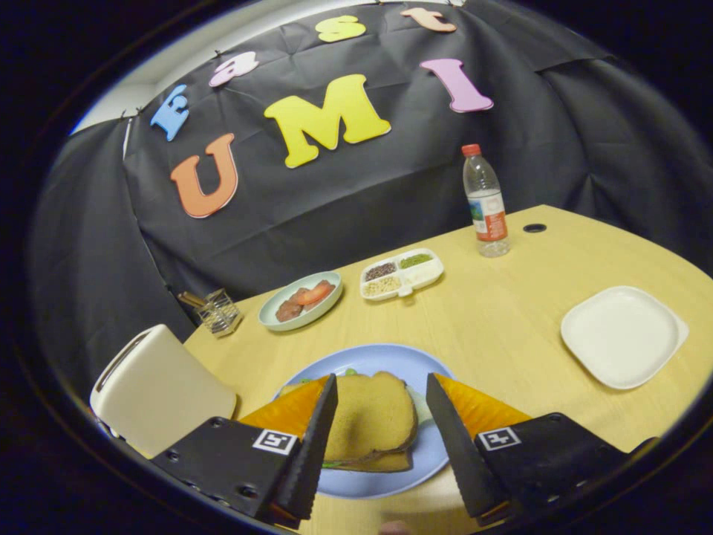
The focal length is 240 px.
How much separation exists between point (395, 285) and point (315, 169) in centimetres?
52.5

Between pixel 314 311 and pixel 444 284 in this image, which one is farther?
pixel 314 311

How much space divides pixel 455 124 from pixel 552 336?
29.98 inches

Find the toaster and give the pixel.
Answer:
(159, 389)

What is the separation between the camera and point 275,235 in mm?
771

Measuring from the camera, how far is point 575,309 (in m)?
0.17

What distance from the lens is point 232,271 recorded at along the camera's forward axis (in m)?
0.82

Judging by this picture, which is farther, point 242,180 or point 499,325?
point 242,180

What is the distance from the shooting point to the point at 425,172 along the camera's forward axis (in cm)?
67.4

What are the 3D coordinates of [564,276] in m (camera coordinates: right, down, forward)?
(0.293, 0.014, 0.245)

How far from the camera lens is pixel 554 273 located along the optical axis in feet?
0.86

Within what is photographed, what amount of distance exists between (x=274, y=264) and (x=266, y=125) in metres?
0.57

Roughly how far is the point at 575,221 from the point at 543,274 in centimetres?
29.7

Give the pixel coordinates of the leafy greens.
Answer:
(330, 465)

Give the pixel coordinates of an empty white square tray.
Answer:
(622, 336)

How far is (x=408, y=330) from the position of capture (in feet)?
0.99

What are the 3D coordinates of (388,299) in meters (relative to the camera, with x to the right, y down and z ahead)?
(0.055, 0.064, 0.409)

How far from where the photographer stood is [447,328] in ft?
0.89

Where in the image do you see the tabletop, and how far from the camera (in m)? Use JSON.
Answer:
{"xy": [500, 327], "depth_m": 0.228}

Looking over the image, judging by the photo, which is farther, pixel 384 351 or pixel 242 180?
pixel 242 180

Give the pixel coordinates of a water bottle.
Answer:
[485,201]

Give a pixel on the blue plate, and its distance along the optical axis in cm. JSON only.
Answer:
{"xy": [381, 357], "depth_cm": 24.4}

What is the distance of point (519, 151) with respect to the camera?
591 mm
